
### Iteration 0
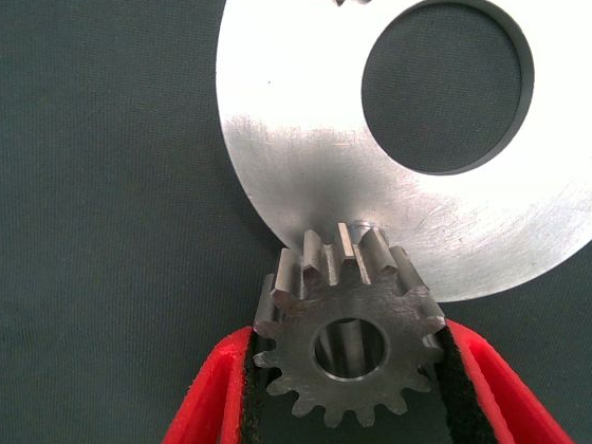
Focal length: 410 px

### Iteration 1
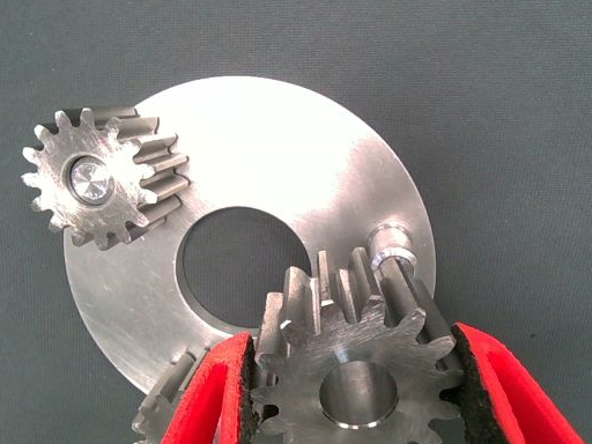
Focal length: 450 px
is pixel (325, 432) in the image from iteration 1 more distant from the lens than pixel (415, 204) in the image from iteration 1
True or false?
false
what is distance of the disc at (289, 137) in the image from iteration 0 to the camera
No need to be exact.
13 cm
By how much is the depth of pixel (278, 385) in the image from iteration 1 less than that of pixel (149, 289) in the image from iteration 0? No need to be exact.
6 cm
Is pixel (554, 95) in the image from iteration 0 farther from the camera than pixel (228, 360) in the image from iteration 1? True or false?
true
